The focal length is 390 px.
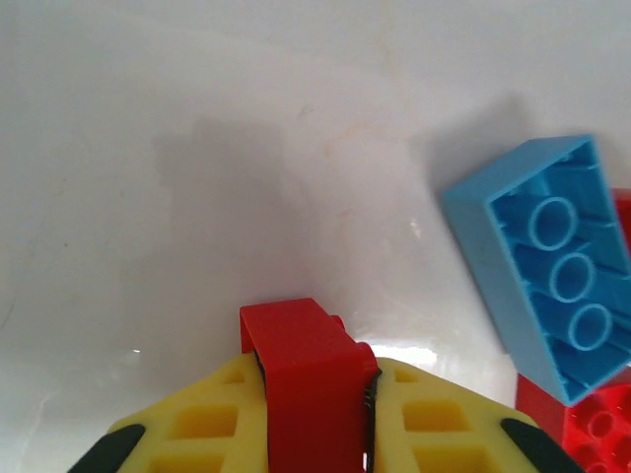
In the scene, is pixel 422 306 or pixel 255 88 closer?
pixel 255 88

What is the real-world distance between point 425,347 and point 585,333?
42 mm

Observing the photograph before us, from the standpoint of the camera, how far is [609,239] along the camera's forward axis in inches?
3.71

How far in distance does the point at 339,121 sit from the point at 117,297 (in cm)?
6.9

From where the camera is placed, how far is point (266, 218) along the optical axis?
0.098 m

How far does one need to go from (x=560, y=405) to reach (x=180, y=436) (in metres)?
0.106

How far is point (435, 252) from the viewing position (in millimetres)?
111

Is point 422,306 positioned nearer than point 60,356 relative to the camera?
No

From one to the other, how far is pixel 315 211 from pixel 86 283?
0.188 feet

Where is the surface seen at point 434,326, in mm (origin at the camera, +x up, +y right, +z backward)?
(-27, 35, -115)

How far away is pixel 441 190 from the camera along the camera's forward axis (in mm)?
107

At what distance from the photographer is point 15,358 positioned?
90 millimetres

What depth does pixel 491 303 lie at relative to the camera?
110 millimetres

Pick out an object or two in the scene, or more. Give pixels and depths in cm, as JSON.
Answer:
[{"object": "small red lego", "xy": [301, 344], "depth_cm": 7.8}]

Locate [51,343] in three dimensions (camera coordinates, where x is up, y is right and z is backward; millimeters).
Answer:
(-26, -63, -91)

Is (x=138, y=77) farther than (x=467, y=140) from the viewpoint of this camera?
No

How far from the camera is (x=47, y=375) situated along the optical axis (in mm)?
92

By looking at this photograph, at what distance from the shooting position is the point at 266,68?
92mm
